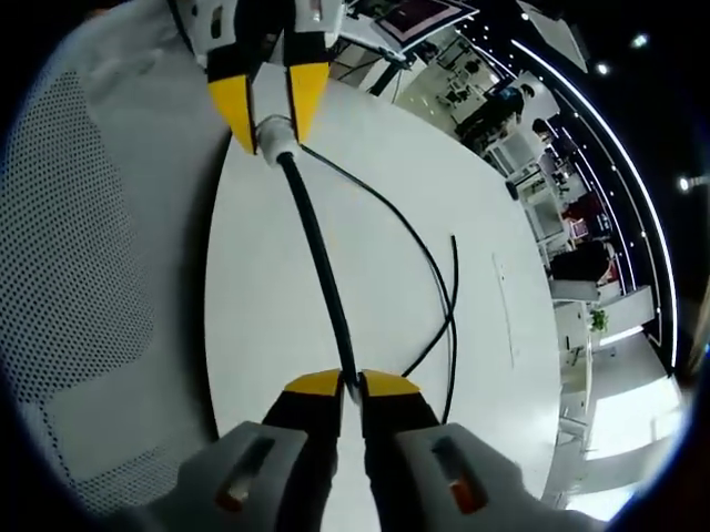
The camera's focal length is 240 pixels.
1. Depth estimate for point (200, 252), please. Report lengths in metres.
0.201
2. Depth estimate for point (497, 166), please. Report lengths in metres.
2.183
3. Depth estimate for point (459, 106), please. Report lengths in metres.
2.990
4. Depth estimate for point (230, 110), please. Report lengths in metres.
0.083
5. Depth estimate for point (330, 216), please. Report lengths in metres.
0.290
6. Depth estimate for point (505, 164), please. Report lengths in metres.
2.071
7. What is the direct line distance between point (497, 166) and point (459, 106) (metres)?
1.779
